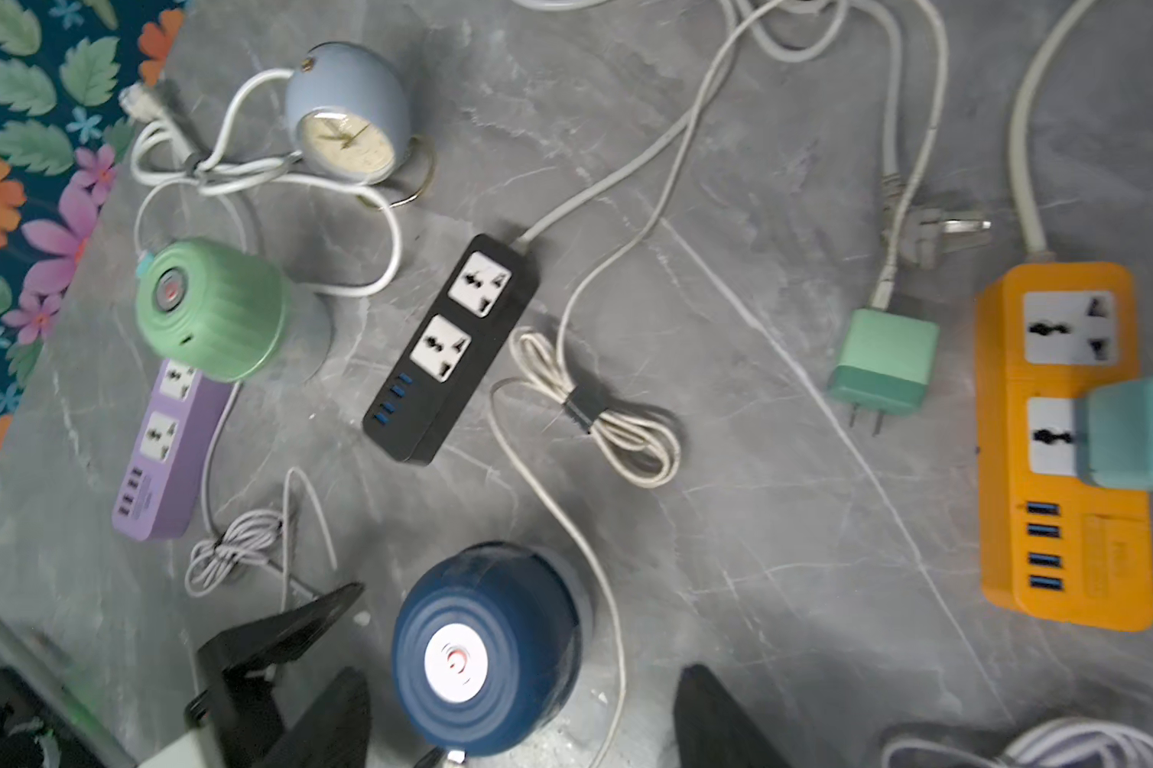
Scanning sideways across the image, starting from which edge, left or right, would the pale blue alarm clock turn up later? right
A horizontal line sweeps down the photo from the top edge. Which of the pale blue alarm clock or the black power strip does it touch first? the pale blue alarm clock
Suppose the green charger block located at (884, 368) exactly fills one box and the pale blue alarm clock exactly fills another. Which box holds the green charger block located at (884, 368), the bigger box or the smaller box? the smaller box
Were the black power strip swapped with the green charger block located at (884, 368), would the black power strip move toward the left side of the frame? no
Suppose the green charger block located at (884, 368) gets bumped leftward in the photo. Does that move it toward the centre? yes
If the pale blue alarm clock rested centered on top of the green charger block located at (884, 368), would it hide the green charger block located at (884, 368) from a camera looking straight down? yes
